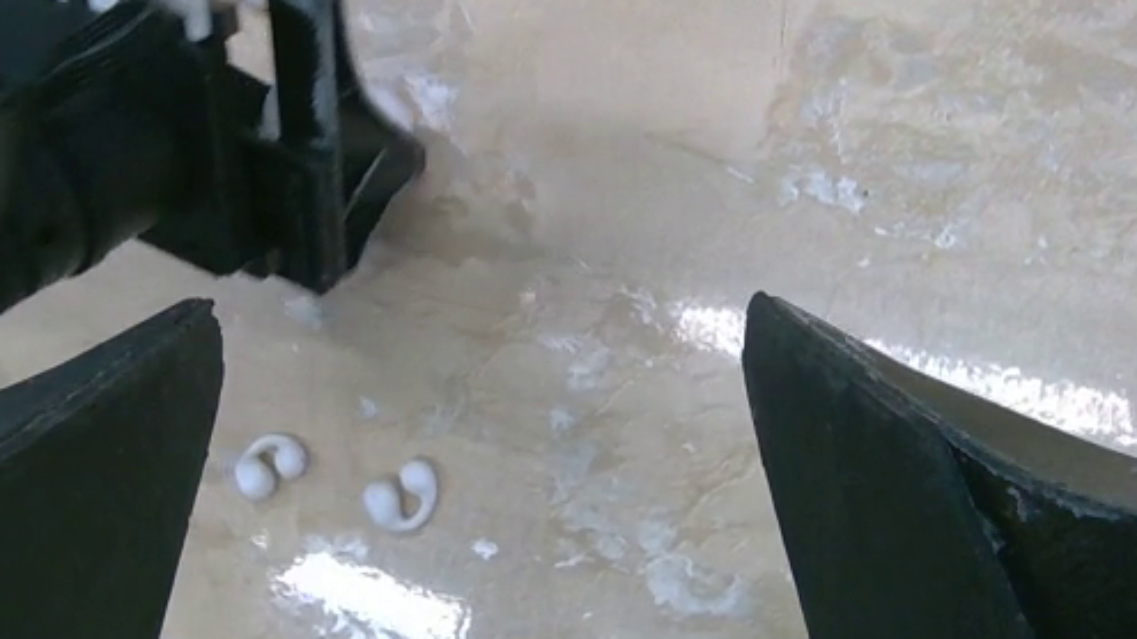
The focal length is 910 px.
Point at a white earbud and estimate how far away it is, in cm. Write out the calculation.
Pixel: (256, 481)
Edge pixels: (238, 483), (300, 444)
Span in pixels = sqrt((300 - 238)^2 + (483 - 444)^2) = 73 px
True span ≈ 2.7 cm
Depth = focal length * true span / span in pixels = 910 * 2.7 / 73 = 33.7 cm
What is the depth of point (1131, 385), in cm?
28.2
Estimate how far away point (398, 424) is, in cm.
34.7
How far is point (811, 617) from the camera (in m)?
0.118
